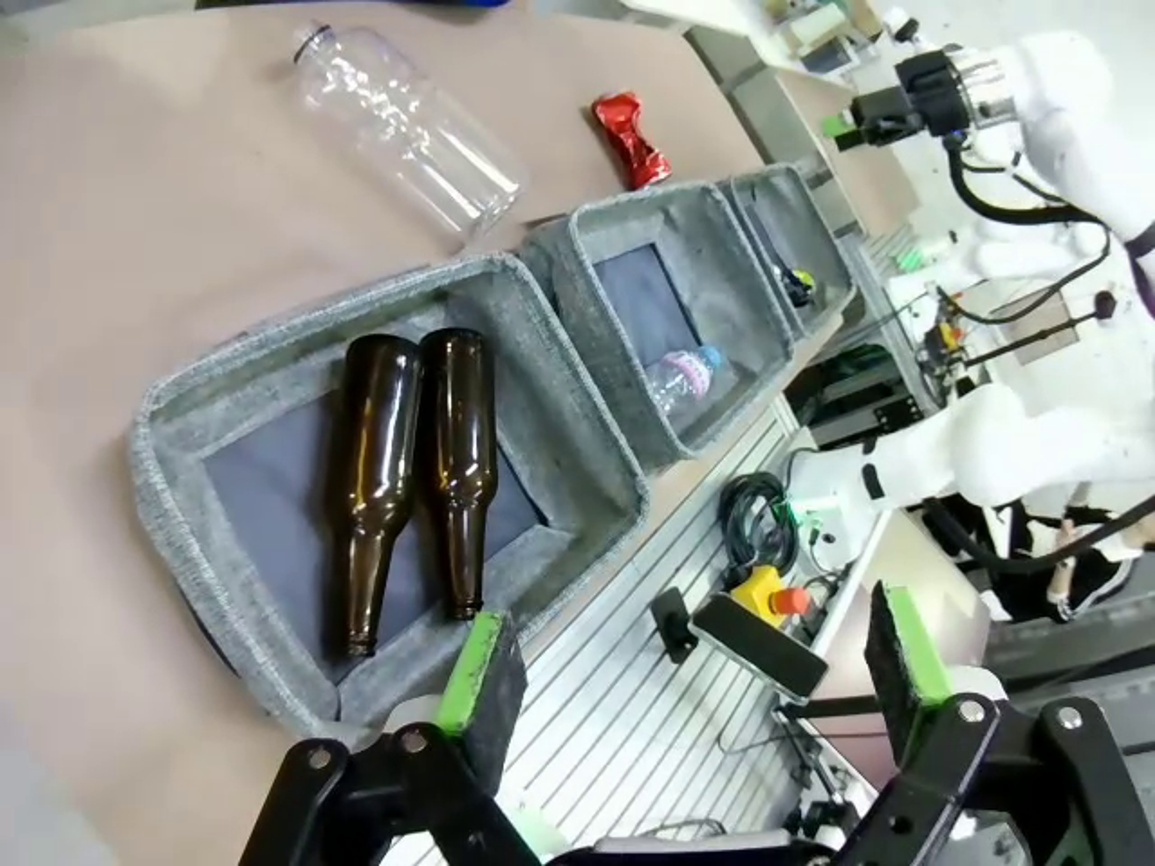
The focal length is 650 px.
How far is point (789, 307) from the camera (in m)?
0.724
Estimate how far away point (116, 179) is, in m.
0.337
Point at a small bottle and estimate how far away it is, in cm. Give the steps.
Position in the image: (679, 377)
Edges: (669, 354), (702, 397)
Size in the image = sqrt((702 - 669)**2 + (397 - 354)**2) = 54 px
Physical size ~ 5.3 cm
Depth = focal length * physical size / size in the image = 650 * 5.3 / 54 = 63.8 cm
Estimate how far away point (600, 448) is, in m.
0.473
